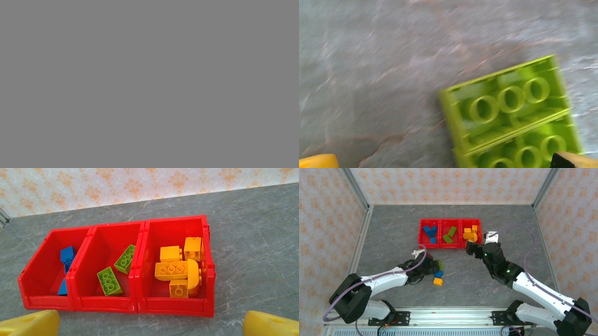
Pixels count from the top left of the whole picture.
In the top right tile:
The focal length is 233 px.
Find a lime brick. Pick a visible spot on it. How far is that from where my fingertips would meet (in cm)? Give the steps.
Where the fingertips would meet: pixel (442, 165), depth ~ 9.4 cm
Lime brick: pixel (510, 135), depth ~ 11.6 cm
Ahead = object depth - fingertip depth = 11.6 - 9.4 = 2.2 cm
Right of the fingertips ~ 3.4 cm
Down from the fingertips ~ -0.7 cm
Total distance = sqrt(ahead**2 + right**2 + down**2) = sqrt(2.2**2 + 3.4**2 + (-0.7)**2) = 4.1 cm
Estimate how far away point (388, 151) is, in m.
0.121
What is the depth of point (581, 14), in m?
0.163
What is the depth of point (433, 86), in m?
0.130
